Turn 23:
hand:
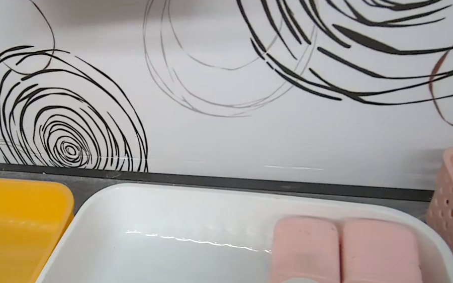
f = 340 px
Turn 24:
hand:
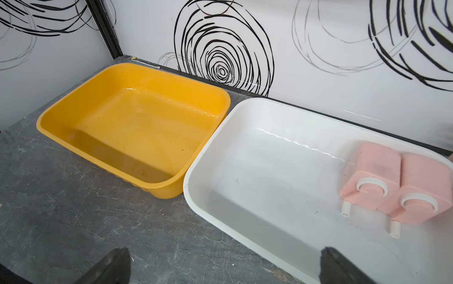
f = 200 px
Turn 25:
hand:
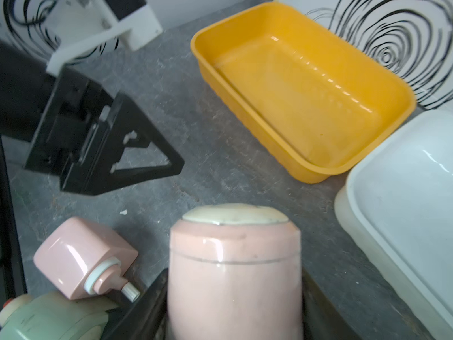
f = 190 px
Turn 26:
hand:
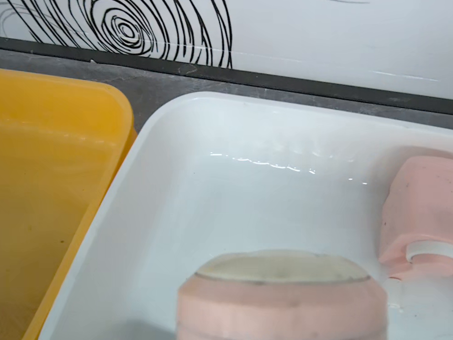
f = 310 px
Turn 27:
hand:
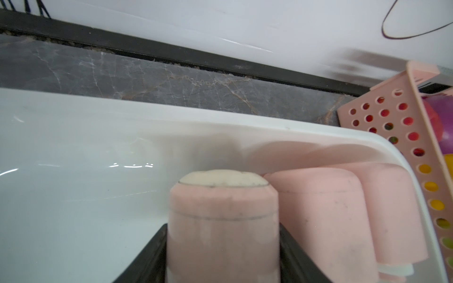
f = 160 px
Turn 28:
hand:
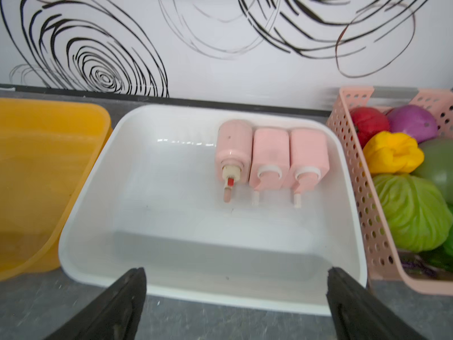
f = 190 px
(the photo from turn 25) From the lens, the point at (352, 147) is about 33 cm away.
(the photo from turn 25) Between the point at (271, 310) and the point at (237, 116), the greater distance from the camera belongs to the point at (237, 116).
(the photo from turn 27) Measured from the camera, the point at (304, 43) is 21 cm away.
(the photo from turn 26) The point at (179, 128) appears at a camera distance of 30 cm.
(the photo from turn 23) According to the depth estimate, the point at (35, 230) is 42 cm from the camera.
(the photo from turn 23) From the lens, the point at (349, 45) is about 43 cm away.
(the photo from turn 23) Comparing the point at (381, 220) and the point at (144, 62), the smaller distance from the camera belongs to the point at (381, 220).
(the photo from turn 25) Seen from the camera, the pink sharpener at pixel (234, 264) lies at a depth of 6 cm.
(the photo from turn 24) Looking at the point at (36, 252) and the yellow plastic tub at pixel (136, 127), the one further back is the yellow plastic tub at pixel (136, 127).
